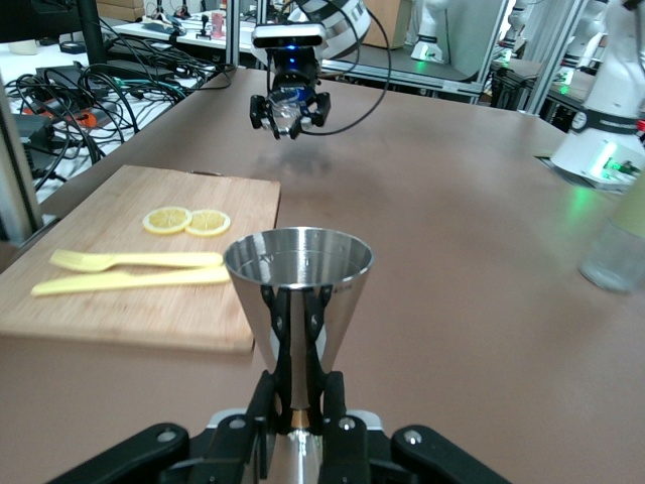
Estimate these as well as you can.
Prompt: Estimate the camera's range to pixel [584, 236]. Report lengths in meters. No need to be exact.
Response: 0.66

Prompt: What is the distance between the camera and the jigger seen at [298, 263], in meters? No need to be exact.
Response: 0.14

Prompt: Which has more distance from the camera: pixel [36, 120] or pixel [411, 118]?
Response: pixel [411, 118]

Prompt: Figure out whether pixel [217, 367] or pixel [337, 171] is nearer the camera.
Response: pixel [217, 367]

